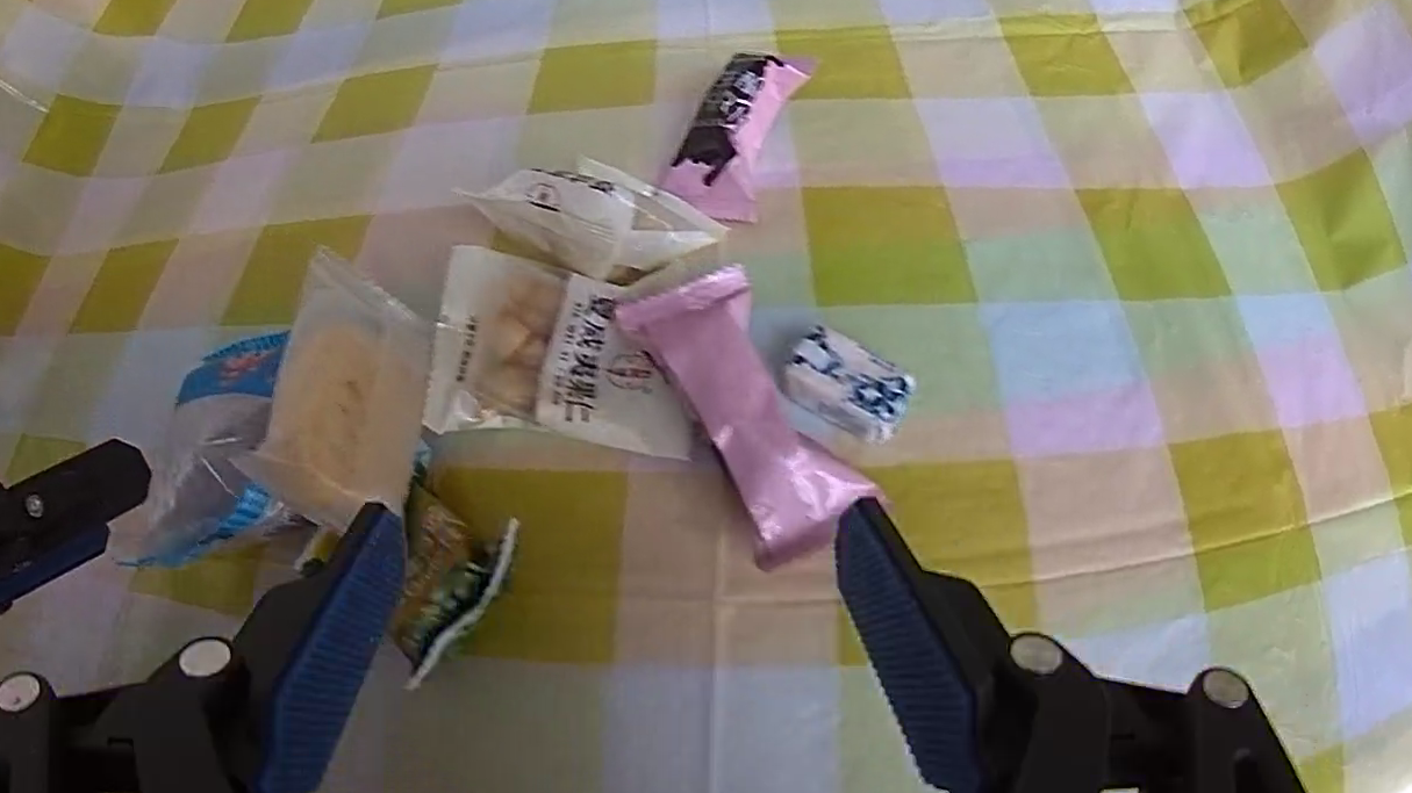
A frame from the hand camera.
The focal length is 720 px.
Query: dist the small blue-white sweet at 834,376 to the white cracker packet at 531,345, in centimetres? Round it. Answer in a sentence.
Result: Measured in 3D, the distance from the small blue-white sweet at 834,376 to the white cracker packet at 531,345 is 9 centimetres.
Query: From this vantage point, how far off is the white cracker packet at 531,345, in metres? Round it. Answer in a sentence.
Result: The white cracker packet at 531,345 is at a depth of 0.21 metres.
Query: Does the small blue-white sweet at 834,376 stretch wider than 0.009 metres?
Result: yes
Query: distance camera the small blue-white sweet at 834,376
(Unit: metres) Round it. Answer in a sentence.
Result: Looking through the camera, the small blue-white sweet at 834,376 is about 0.19 metres away.
